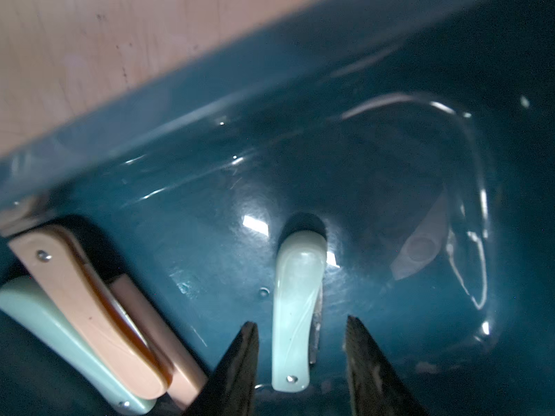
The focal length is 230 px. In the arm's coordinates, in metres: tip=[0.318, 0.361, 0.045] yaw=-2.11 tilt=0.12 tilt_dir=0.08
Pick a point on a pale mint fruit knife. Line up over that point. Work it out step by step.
Pale mint fruit knife: pixel (296, 309)
Going straight down, the gripper lands at: (307, 311)
Gap right in the image: about -0.005 m
Gap up in the image: about 0.001 m
Image right, in the arm's axes = (cos(yaw), sin(yaw)) = (cos(-2.11), sin(-2.11)) = (-0.513, -0.858)
Image up, in the arm's axes = (-sin(yaw), cos(yaw)) = (0.858, -0.513)
Move = gap right * image right + gap up * image up = -0.005 * (-0.513, -0.858) + 0.001 * (0.858, -0.513) = (0.003, 0.004) m
New position = tip + move = (0.318, 0.361) + (0.003, 0.004) = (0.321, 0.365) m
Length of the move = sqrt(0.003^2 + 0.004^2) = 0.005 m
Lined up to begin with (within 0.02 m)? 0.005 < 0.02, so yes
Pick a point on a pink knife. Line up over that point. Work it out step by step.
Pink knife: pixel (94, 317)
Going straight down, the gripper lands at: (307, 311)
Gap right in the image: about -0.096 m
Gap up in the image: about -0.003 m
Image right, in the arm's axes = (cos(yaw), sin(yaw)) = (cos(-2.11), sin(-2.11)) = (-0.513, -0.858)
Image up, in the arm's axes = (-sin(yaw), cos(yaw)) = (0.858, -0.513)
Move = gap right * image right + gap up * image up = -0.096 * (-0.513, -0.858) + (-0.003) * (0.858, -0.513) = (0.047, 0.084) m
New position = tip + move = (0.318, 0.361) + (0.047, 0.084) = (0.365, 0.445) m
Length of the move = sqrt(0.047^2 + 0.084^2) = 0.096 m
Lined up to begin with (within 0.02 m)? 0.096 >= 0.02, so no
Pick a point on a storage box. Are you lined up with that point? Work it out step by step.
Storage box: pixel (228, 119)
Going straight down, the gripper lands at: (307, 311)
Gap right in the image: about -0.032 m
Gap up in the image: about 0.077 m
Image right, in the arm's axes = (cos(yaw), sin(yaw)) = (cos(-2.11), sin(-2.11)) = (-0.513, -0.858)
Image up, in the arm's axes = (-sin(yaw), cos(yaw)) = (0.858, -0.513)
Move = gap right * image right + gap up * image up = -0.032 * (-0.513, -0.858) + 0.077 * (0.858, -0.513) = (0.082, -0.012) m
New position = tip + move = (0.318, 0.361) + (0.082, -0.012) = (0.400, 0.349) m
Length of the move = sqrt(0.082^2 + (-0.012)^2) = 0.083 m
Lined up (within 0.02 m)? 0.083 >= 0.02, so no
